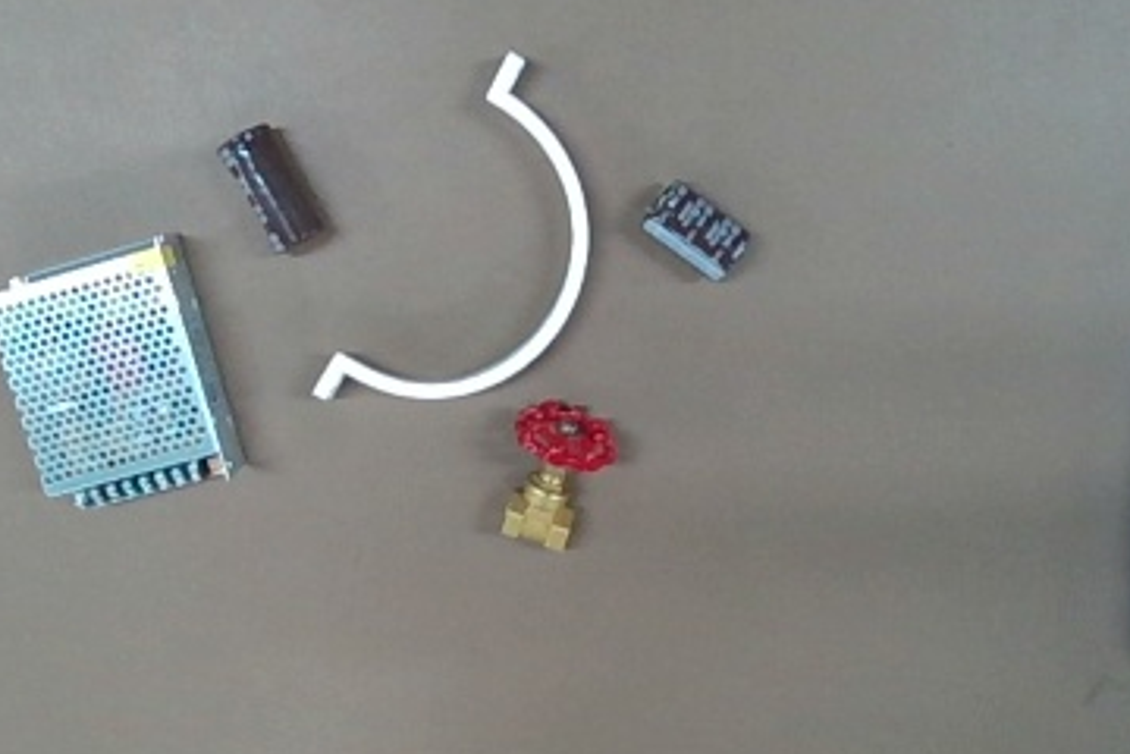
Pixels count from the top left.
Carrying the perforated metal box @ [98, 337] to the white curved bracket means a horizontal move to the right in the frame.
The vertical direction in the picture that takes the capacitor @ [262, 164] to the white curved bracket is down.
To bring the capacitor to the horizontal middle of the image, push it to the right.
Considering only the image's vertical axis, the way the capacitor lies from the perforated metal box @ [98, 337] is up.
